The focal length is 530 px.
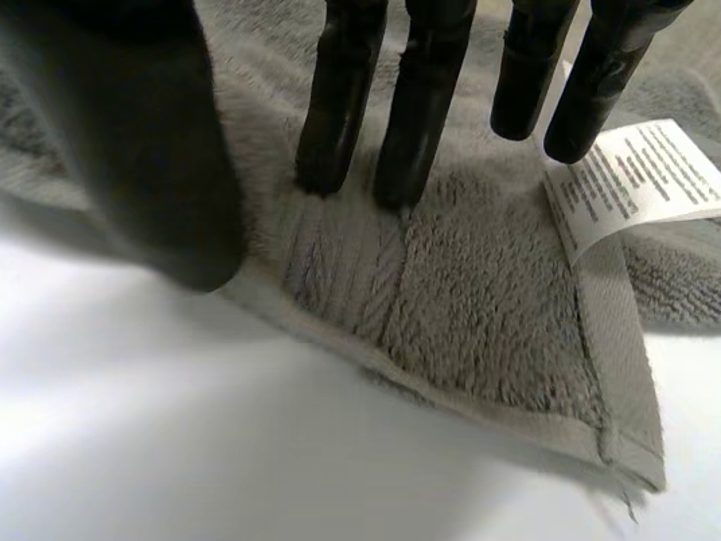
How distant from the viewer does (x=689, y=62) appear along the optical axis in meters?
0.569

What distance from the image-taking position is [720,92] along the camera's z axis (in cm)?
55.3

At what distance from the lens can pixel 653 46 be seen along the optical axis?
0.592m

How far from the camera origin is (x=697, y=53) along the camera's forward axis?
0.563m
